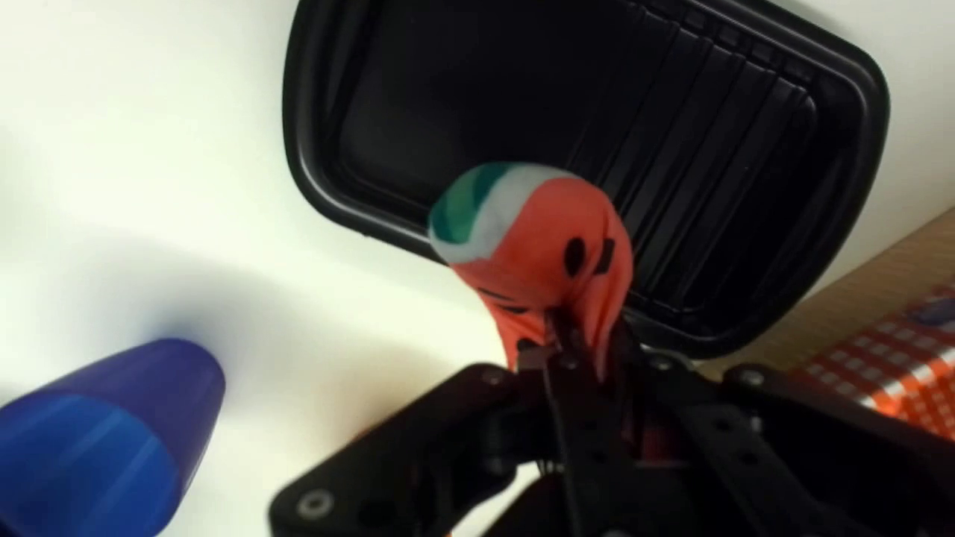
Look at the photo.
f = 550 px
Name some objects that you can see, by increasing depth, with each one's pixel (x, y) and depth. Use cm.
1. red checkered package: [902, 365]; 19.8 cm
2. blue plastic cup: [133, 516]; 23.8 cm
3. black plastic tray: [738, 145]; 26.2 cm

